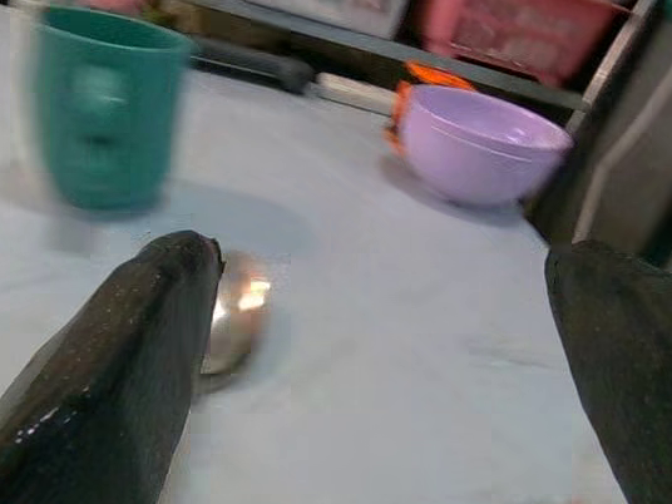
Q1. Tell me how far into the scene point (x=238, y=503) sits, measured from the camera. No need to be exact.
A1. 159 millimeters

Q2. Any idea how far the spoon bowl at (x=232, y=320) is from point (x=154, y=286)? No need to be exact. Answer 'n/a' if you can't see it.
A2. 132 millimeters

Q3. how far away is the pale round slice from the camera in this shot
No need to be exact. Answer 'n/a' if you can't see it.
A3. n/a

